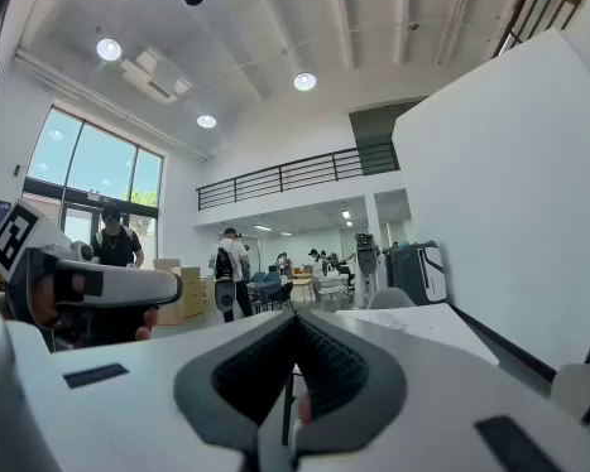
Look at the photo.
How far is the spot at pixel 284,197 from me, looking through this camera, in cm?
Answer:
500.7 cm
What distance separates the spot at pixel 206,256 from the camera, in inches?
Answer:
245.6 in
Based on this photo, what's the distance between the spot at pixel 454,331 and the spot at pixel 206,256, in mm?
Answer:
6731 mm
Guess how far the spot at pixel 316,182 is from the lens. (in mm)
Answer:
4813 mm
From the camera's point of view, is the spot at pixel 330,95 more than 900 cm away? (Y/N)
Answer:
N
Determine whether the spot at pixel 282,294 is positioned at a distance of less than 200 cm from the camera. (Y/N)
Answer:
N
